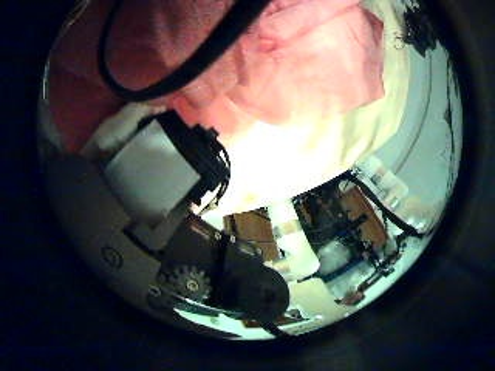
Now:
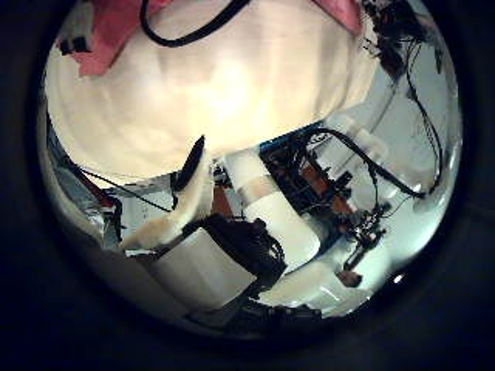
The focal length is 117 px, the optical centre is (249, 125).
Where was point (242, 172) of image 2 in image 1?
[277, 216]
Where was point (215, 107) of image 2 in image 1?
[261, 188]
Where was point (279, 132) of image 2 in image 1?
[307, 188]
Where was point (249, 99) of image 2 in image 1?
[282, 181]
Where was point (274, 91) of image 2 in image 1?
[300, 173]
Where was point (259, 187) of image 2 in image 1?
[287, 227]
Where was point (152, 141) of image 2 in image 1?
[223, 203]
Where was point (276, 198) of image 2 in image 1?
[297, 235]
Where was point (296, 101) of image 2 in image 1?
[319, 170]
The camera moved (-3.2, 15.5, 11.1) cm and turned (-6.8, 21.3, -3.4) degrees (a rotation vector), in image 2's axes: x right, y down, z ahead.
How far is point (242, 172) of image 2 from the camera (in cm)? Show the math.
In image 1: (277, 216)
Lens distortion: too large to triangulate
Depth ~ 24.8 cm
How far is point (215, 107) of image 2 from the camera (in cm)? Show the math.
In image 1: (261, 188)
Lens distortion: too large to triangulate
Depth ~ 17.6 cm
